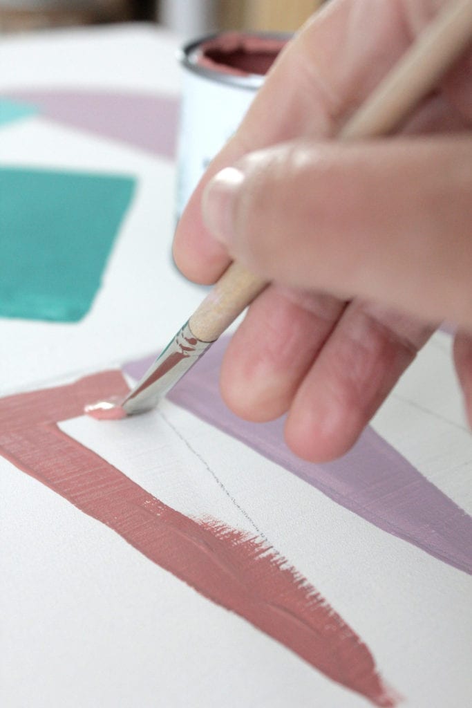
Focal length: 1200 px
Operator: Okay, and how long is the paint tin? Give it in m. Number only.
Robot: 0.077
